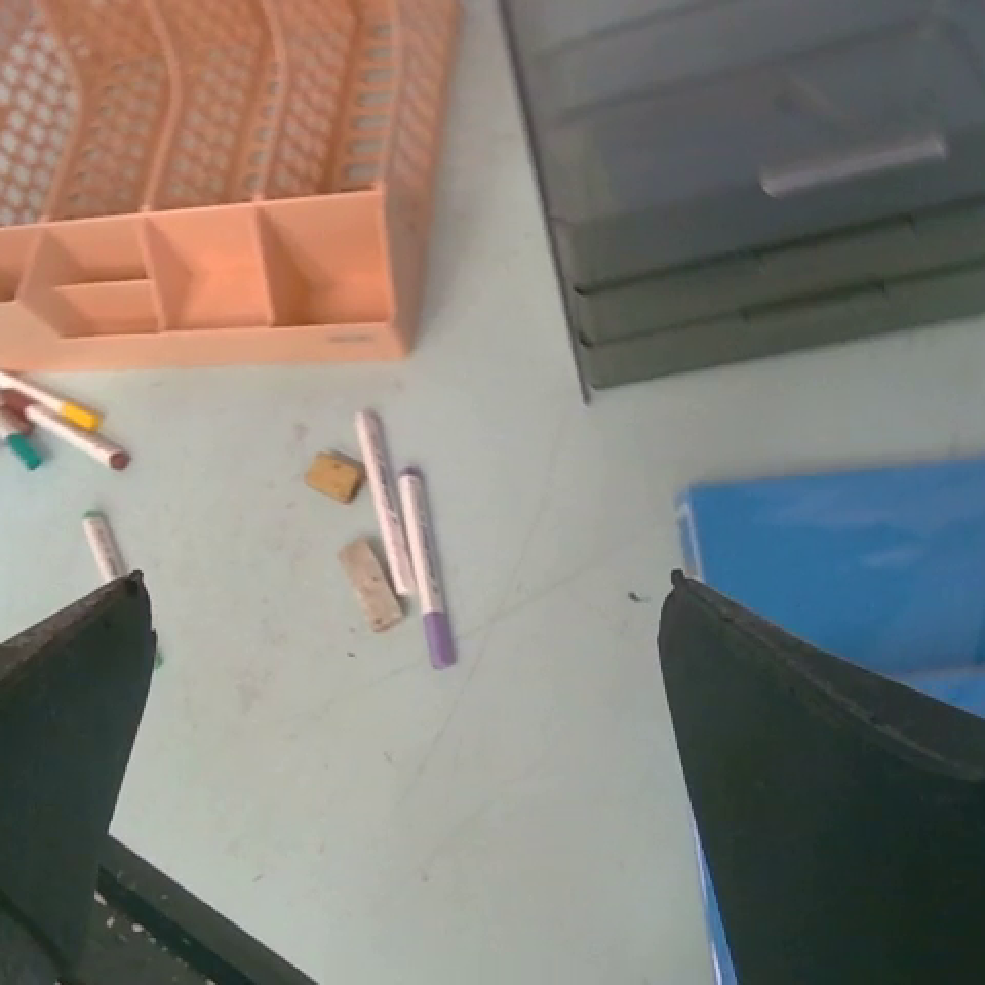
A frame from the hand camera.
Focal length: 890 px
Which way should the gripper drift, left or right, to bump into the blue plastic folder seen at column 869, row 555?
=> right
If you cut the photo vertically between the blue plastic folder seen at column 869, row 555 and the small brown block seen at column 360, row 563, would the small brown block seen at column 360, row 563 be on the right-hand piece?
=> no
